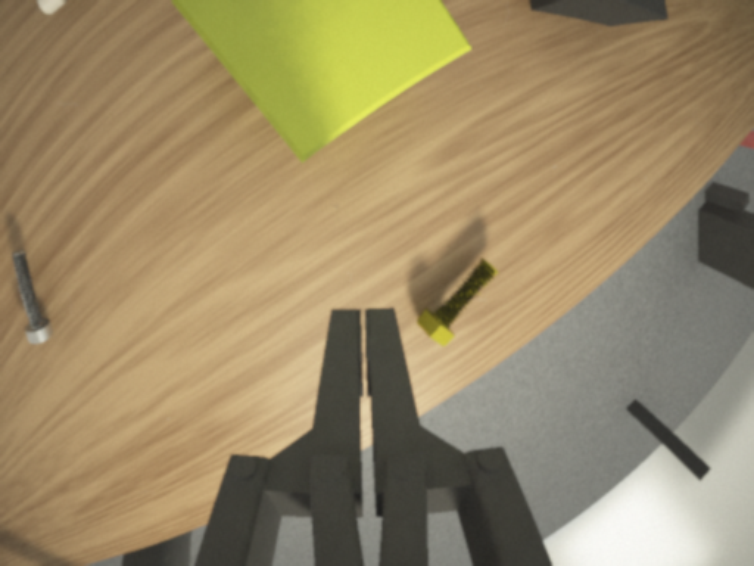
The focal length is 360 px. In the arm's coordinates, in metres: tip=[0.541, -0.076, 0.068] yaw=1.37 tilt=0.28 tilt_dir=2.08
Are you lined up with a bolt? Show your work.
Bolt: pixel (457, 304)
Spot straight below the gripper: (330, 254)
Error right in the image ≈ 0.056 m
Error up in the image ≈ -0.026 m
Image right, in the arm's axes = (cos(yaw), sin(yaw)) = (cos(1.37), sin(1.37)) = (0.199, 0.980)
Image up, in the arm's axes = (-sin(yaw), cos(yaw)) = (-0.980, 0.199)
Move = error right * image right + error up * image up = 0.056 * (0.199, 0.980) + (-0.026) * (-0.980, 0.199) = (0.037, 0.050) m
Target = tip + move = (0.541, -0.076) + (0.037, 0.050) = (0.578, -0.026) m
Distance to move = sqrt(0.037^2 + 0.050^2) = 0.062 m
Lined up (within 0.02 m)? 0.062 >= 0.02, so no
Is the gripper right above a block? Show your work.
Block: pixel (324, 56)
Spot straight below the gripper: (330, 254)
Error right in the image ≈ -0.007 m
Error up in the image ≈ 0.071 m
Image right, in the arm's axes = (cos(yaw), sin(yaw)) = (cos(1.37), sin(1.37)) = (0.199, 0.980)
Image up, in the arm's axes = (-sin(yaw), cos(yaw)) = (-0.980, 0.199)
Move = error right * image right + error up * image up = -0.007 * (0.199, 0.980) + 0.071 * (-0.980, 0.199) = (-0.071, 0.007) m
Target = tip + move = (0.541, -0.076) + (-0.071, 0.007) = (0.470, -0.069) m
Distance to move = sqrt((-0.071)^2 + 0.007^2) = 0.071 m
Lined up (within 0.02 m)? 0.071 >= 0.02, so no
